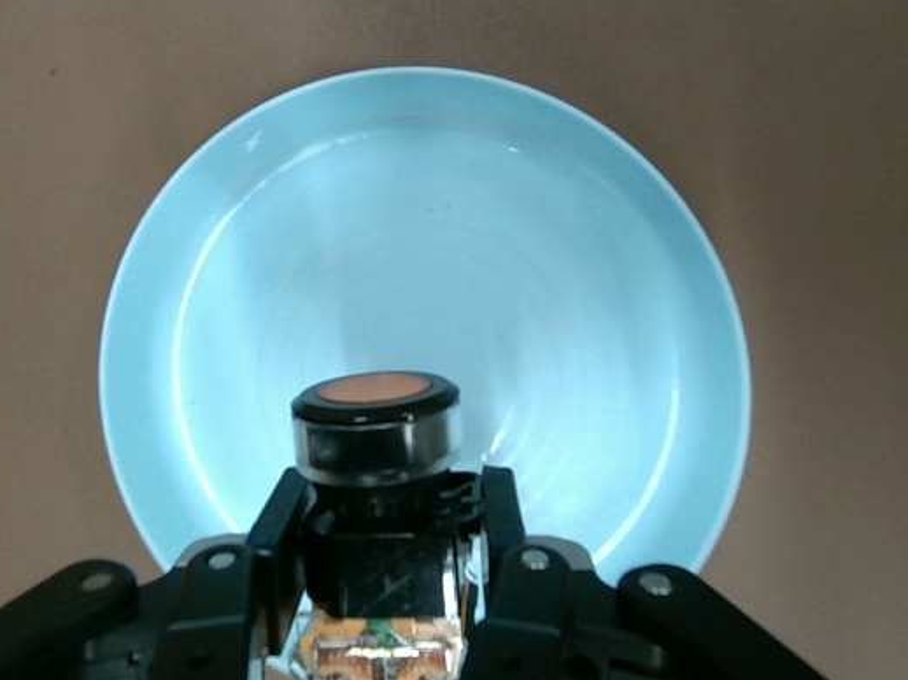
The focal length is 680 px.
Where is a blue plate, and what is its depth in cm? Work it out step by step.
Location: (446, 221)
Endpoints: (107, 310), (741, 332)
Size in pixels = √((741 - 107)² + (332 - 310)²) = 634 px
Actual size ≈ 18.2 cm
Depth = focal length · actual size / size in pixels = 680 · 18.2 / 634 = 19.5 cm
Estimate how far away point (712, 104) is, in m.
0.198
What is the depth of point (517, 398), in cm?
20.6
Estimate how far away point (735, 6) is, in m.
0.195
